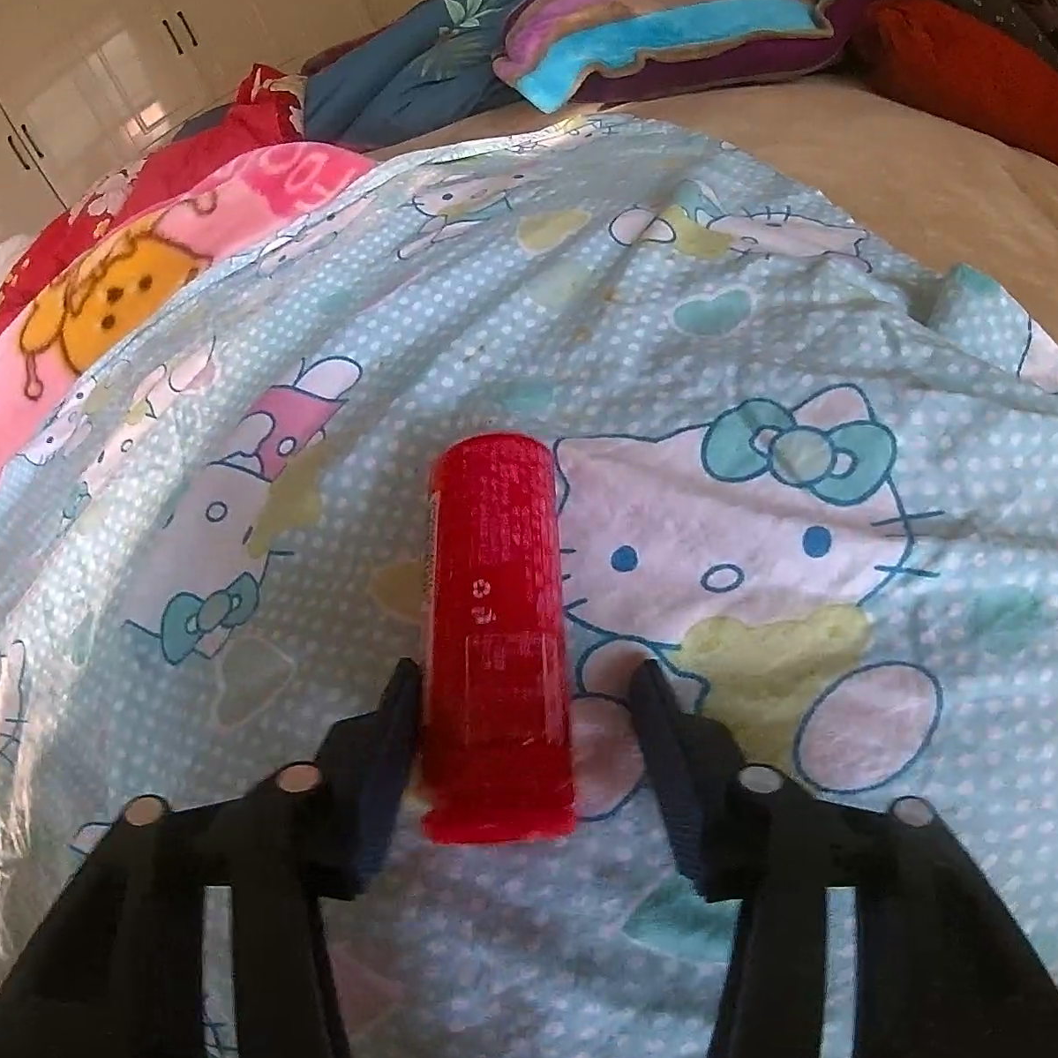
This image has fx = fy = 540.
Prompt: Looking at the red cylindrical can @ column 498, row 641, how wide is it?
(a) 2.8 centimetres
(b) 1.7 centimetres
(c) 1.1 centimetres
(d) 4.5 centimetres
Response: a

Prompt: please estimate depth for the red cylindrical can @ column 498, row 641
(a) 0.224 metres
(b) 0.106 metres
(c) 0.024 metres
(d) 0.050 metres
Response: b

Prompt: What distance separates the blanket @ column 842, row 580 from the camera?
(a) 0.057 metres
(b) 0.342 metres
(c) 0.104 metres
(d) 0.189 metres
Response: c

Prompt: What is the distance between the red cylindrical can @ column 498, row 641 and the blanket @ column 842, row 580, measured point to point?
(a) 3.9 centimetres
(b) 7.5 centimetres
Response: b

